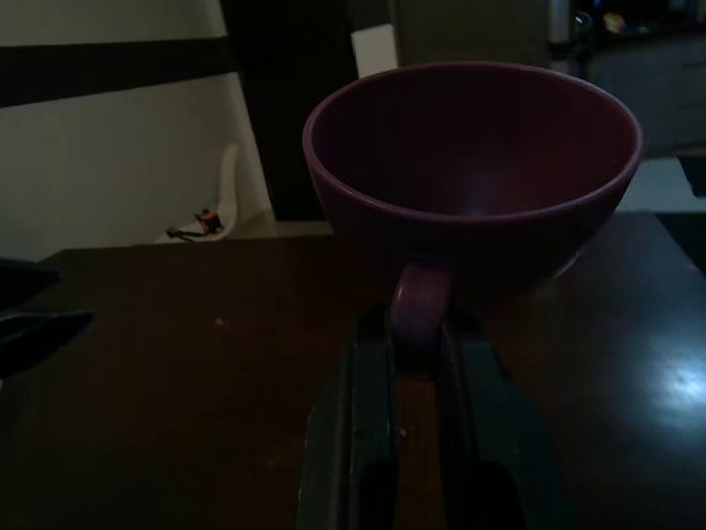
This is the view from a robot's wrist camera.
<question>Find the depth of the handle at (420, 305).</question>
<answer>9.9cm.</answer>
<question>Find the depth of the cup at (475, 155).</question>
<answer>16.7cm.</answer>
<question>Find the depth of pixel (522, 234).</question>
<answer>9.7cm.</answer>
